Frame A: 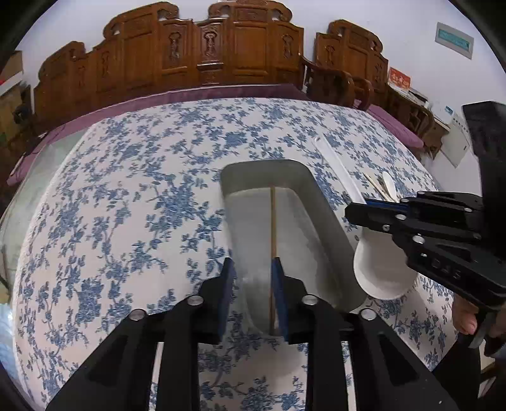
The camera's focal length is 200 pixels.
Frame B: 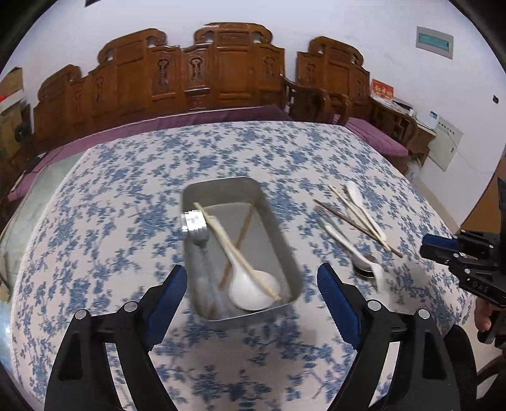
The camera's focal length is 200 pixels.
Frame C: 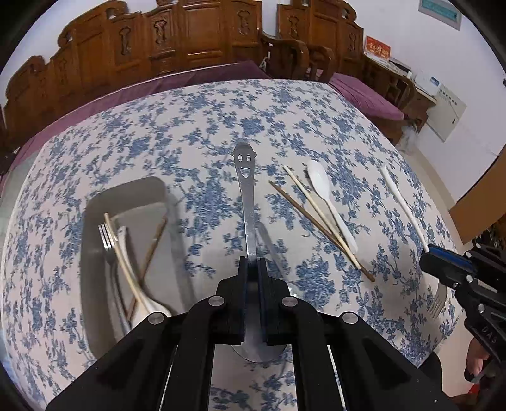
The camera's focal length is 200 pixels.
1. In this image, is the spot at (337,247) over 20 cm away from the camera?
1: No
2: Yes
2
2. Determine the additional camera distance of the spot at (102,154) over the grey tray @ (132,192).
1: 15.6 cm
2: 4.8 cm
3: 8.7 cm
3
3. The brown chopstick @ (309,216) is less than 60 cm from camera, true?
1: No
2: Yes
2
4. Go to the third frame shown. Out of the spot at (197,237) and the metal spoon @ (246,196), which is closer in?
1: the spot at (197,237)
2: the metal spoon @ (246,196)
2
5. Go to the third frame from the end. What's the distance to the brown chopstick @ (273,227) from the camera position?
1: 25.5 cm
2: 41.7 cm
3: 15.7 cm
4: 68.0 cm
1
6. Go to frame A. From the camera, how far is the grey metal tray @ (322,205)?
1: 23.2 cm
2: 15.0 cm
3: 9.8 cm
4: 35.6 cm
1
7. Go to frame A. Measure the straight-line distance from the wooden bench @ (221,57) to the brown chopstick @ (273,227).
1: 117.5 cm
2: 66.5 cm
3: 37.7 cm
1
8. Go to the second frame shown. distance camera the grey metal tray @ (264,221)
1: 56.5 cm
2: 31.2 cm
2
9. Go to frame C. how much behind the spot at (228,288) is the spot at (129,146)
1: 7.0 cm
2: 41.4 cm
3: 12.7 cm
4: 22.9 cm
4
